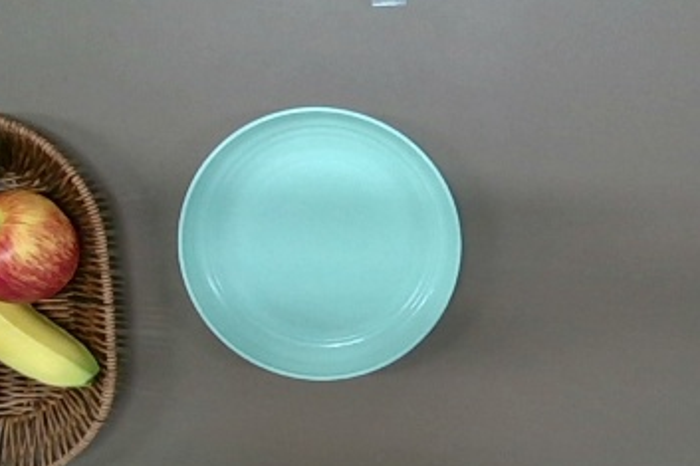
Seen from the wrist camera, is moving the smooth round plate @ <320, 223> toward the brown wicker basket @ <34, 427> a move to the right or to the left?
Left
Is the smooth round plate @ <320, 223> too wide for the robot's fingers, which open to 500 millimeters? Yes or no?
No
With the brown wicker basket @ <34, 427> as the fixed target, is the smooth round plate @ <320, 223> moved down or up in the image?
Down
